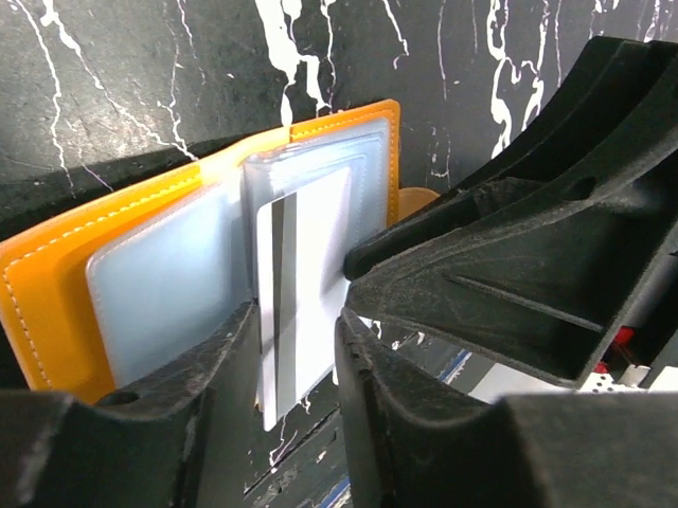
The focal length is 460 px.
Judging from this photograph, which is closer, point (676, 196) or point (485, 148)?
point (676, 196)

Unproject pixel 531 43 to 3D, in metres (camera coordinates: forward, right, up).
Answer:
(0.266, 0.107, 0.118)

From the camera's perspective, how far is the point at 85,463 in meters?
0.03

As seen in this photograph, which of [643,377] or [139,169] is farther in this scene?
[643,377]

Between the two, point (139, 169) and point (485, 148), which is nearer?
point (139, 169)

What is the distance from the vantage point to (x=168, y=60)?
118 millimetres

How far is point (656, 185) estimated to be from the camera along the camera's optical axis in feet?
0.42

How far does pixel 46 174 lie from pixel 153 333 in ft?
0.16

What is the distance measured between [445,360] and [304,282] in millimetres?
199

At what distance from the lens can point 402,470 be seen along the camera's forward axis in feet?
0.17

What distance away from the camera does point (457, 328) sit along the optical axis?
16.1cm

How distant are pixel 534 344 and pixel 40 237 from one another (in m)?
0.15

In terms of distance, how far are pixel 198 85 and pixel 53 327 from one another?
7.5 cm

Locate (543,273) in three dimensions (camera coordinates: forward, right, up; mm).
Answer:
(149, 64, -6)

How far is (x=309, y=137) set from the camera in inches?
6.25

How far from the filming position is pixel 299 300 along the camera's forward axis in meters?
0.16

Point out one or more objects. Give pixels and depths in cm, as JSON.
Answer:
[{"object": "holder", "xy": [32, 307], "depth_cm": 9.7}, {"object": "pale shiny credit card", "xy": [301, 266], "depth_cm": 15.5}]

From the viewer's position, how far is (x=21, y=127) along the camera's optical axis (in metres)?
0.10
